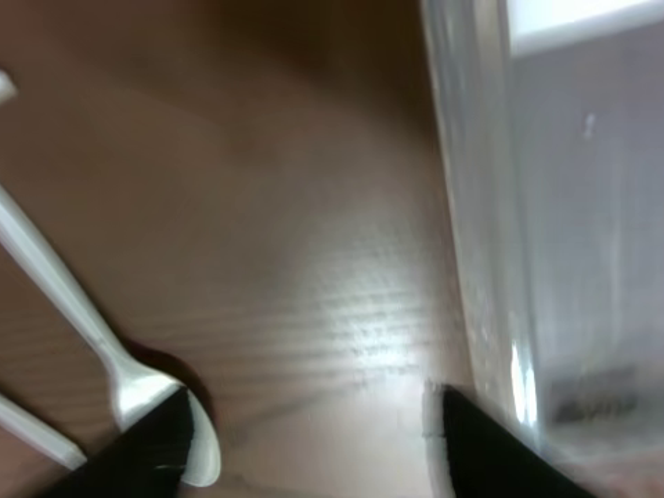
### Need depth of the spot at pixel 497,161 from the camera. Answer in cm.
It's 16.9 cm away.

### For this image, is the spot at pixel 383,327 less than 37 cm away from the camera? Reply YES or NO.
YES

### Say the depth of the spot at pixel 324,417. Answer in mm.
Roughly 207 mm from the viewpoint.

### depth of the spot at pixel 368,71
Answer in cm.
Depth: 15.9 cm.

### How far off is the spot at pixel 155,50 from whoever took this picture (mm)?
It's 156 mm away.

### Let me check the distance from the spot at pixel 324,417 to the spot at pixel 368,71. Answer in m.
approx 0.149 m

